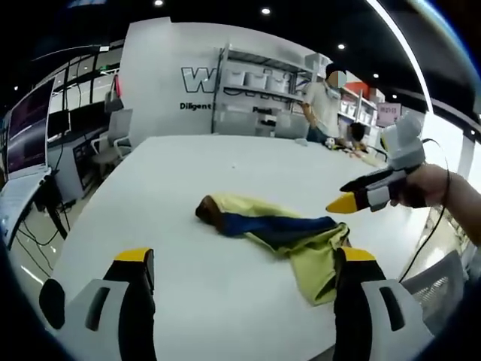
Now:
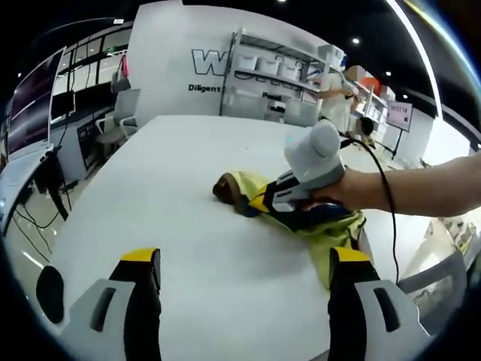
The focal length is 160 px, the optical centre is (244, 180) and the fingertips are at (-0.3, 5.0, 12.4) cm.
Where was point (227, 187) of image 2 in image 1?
[209, 208]
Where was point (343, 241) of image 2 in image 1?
[324, 254]
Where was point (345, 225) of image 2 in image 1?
[326, 238]
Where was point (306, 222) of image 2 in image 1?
[286, 239]
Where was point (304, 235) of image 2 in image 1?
[285, 252]
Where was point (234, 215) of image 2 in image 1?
[216, 235]
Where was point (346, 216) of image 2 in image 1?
[327, 229]
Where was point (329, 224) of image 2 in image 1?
[310, 238]
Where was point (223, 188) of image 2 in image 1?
[206, 209]
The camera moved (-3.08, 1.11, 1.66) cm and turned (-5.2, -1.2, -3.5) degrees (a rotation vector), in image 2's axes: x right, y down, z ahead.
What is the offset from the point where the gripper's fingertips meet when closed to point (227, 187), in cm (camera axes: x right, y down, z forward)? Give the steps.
Match in image 1: (209, 208)
Lens distortion: too large to triangulate
Depth by eye ≈ 29.0 cm
Right of the camera = (x − centre x) × depth / focal length = (227 − 244) × 29.0 / 160 = -3.1 cm
Down from the camera = (y − centre y) × depth / focal length = (187 − 180) × 29.0 / 160 = 1.3 cm
From the fingertips = (right, down, depth) − fingertips = (-3.1, 1.3, 29.0) − (-0.3, 5.0, 12.4) = (-2.8, -3.7, 16.6) cm
Between the fingers? no
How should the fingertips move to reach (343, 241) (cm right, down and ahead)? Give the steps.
Match in image 1: (324, 254)
Lens distortion: too large to triangulate
Depth by eye ≈ 22.8 cm
Right of the camera ≈ 17.4 cm
Down from the camera ≈ 10.9 cm
From the fingertips = (right, down, depth) − fingertips = (17.4, 10.9, 22.8) − (-0.3, 5.0, 12.4) = (17.7, 5.9, 10.4) cm
Between the fingers? no
